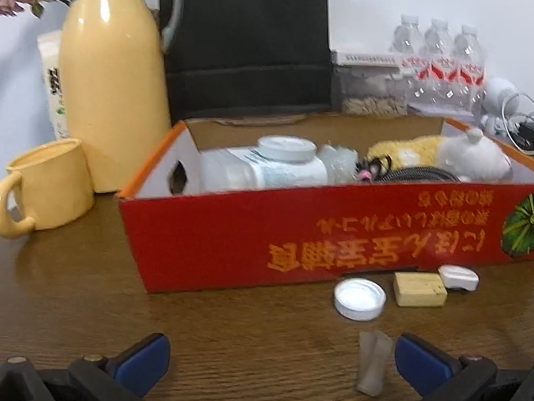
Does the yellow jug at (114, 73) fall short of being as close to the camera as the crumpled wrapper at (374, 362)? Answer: yes
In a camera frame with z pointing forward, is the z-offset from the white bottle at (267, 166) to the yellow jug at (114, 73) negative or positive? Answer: positive
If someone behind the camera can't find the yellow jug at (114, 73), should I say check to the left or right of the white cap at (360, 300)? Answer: left
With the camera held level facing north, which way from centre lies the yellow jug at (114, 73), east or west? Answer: west
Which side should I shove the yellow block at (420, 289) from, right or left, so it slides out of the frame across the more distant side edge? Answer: right
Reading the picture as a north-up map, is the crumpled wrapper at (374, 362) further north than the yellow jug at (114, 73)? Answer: no
